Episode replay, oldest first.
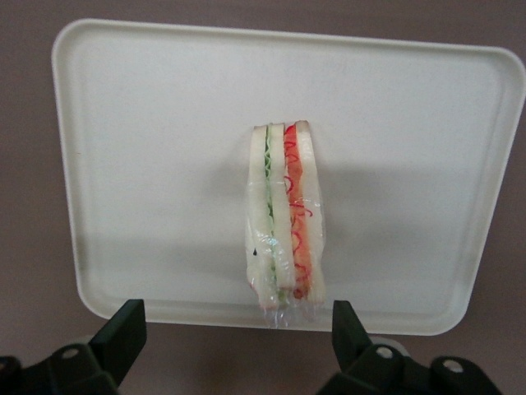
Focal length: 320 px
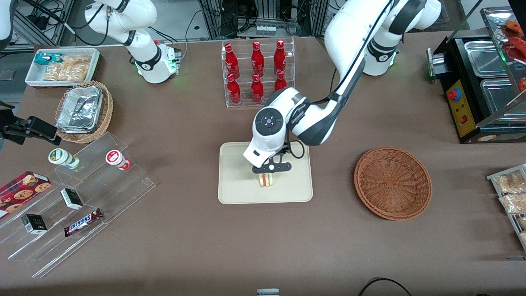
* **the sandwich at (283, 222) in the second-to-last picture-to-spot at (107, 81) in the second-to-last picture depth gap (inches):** 1.5
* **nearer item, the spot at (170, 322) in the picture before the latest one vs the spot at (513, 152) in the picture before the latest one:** spot at (513, 152) in the picture before the latest one
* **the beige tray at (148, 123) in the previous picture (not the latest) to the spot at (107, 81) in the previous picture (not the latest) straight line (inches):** 1.8
